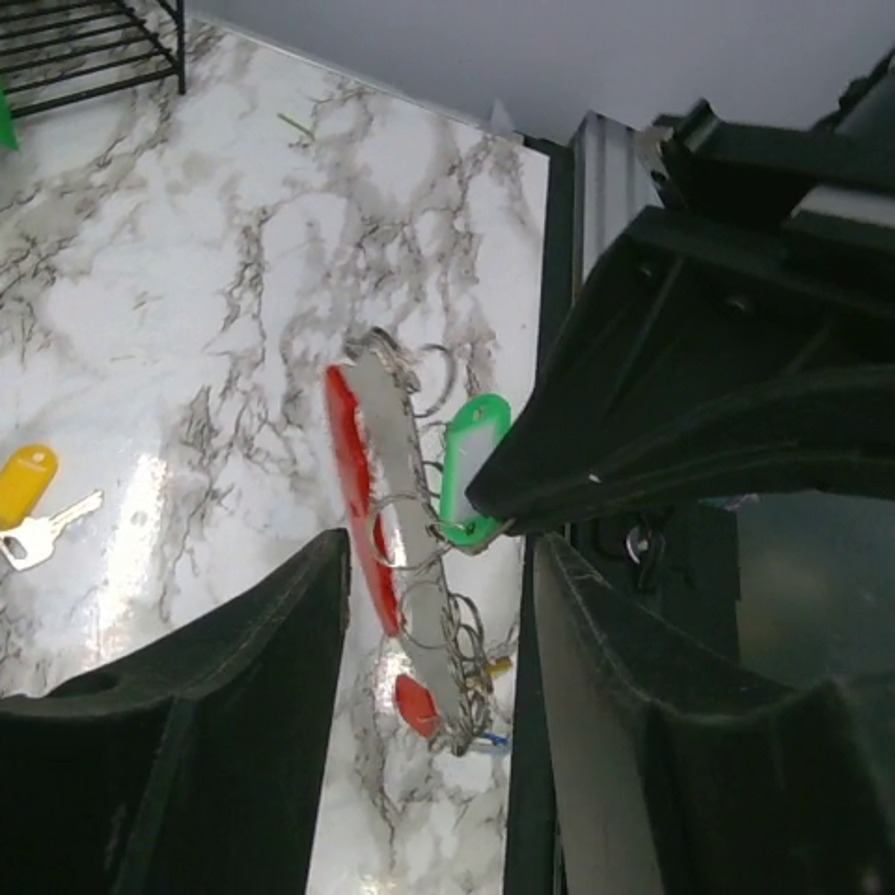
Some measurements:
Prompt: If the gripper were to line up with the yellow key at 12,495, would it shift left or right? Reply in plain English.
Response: Looks like left.

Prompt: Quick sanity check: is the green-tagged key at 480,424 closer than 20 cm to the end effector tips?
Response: Yes

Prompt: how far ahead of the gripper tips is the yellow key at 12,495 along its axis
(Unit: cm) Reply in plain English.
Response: Still 13.5 cm.

